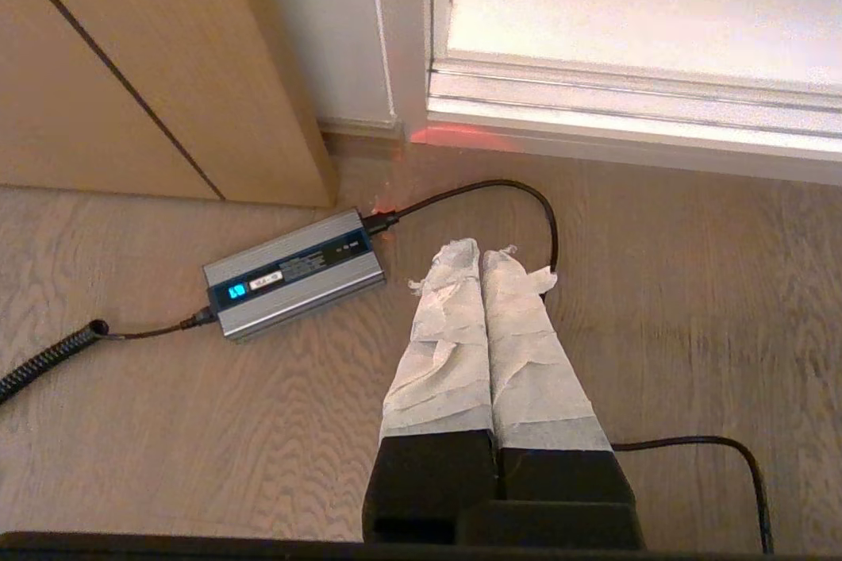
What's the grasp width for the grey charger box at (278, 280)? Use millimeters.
Approximately 111 millimeters.

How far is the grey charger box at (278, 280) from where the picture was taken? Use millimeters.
Approximately 704 millimeters.

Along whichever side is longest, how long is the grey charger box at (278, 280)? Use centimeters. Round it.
Approximately 23 centimeters.

